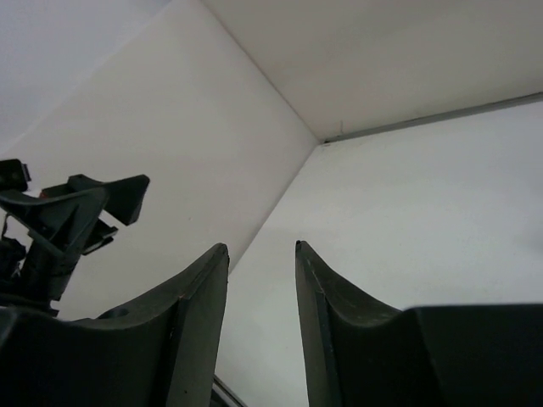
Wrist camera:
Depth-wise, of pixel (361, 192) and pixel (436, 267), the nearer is pixel (436, 267).
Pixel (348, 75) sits 82.6 cm from the camera.
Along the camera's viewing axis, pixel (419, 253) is 54.9 cm out.
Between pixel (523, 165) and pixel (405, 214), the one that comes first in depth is pixel (523, 165).
